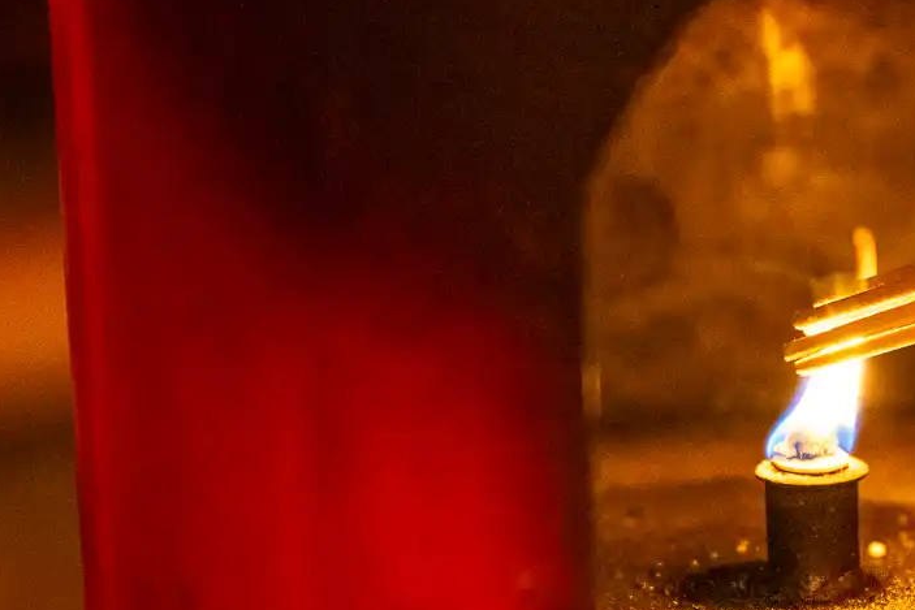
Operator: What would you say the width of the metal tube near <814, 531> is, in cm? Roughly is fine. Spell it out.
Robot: Two centimetres
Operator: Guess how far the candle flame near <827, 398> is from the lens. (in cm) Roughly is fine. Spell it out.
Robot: Seventy-nine centimetres
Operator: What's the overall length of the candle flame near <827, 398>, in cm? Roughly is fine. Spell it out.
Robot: Five centimetres
